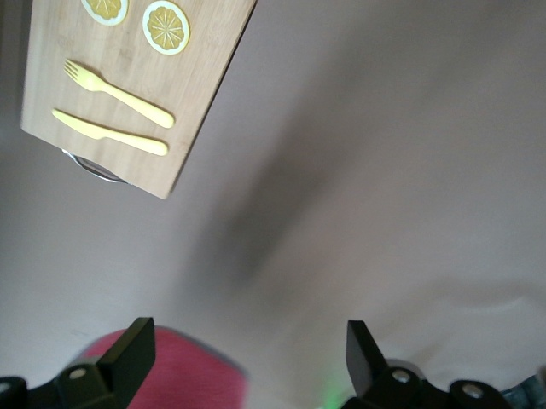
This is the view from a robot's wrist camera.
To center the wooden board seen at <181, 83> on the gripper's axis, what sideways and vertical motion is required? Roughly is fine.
Left: 0.11m; up: 0.19m.
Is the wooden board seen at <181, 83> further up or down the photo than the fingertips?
Up.
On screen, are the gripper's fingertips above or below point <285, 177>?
Below.
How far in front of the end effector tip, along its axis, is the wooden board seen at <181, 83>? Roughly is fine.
Around 0.30m.
